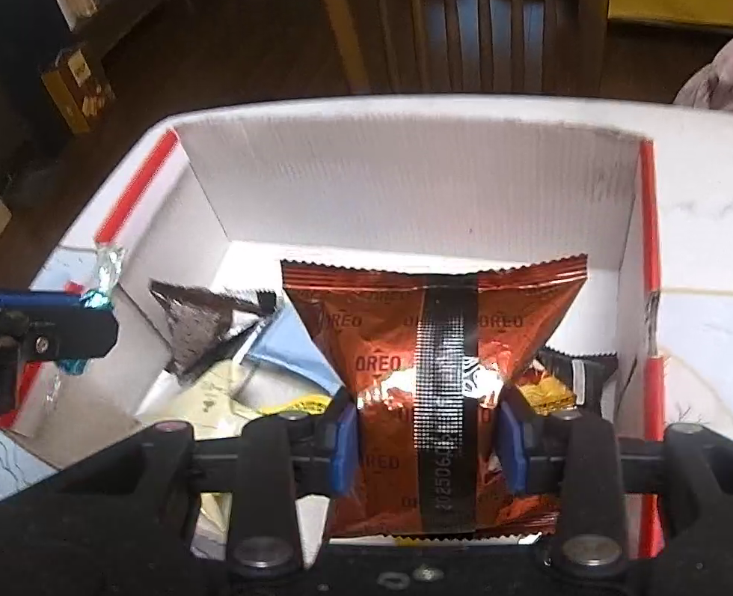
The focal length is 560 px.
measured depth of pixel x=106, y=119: 208.6 cm.
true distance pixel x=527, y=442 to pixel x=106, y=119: 241.4 cm.
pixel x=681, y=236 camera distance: 32.4 cm.
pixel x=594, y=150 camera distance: 25.4 cm.
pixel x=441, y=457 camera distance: 12.4 cm.
